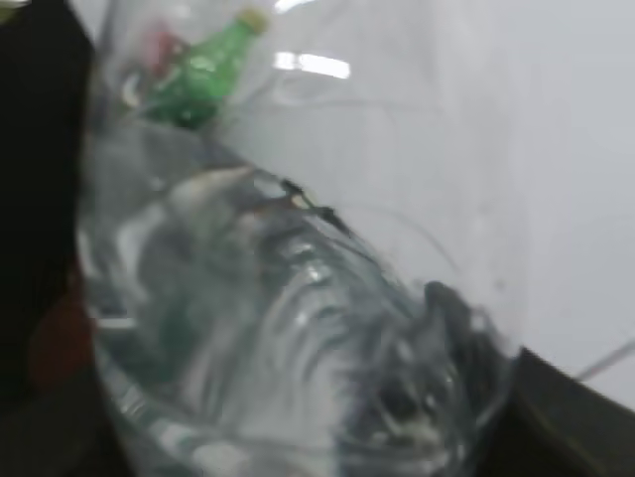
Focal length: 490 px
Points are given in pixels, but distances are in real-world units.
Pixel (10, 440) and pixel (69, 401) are 0.4in apart.
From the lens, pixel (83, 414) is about 2.7in away.
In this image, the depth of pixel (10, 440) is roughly 2.4in.
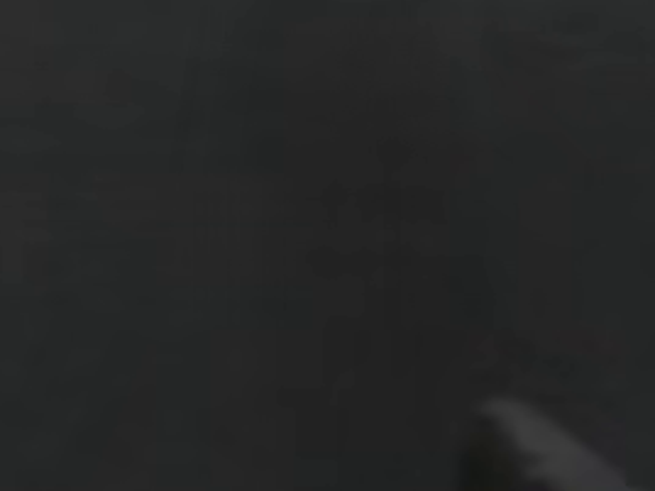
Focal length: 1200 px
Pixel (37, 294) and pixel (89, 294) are 0.5in apart.
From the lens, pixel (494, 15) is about 14.6in away.
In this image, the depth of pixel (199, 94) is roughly 13.6in.
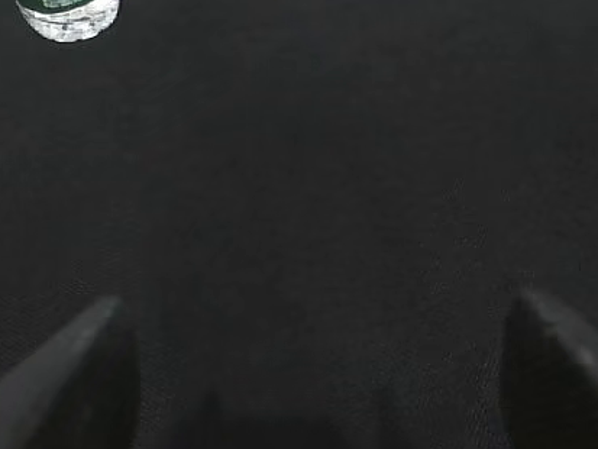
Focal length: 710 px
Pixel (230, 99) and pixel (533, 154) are 5.9in apart.
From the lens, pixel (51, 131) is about 13.9in away.
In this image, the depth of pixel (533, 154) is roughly 12.5in.
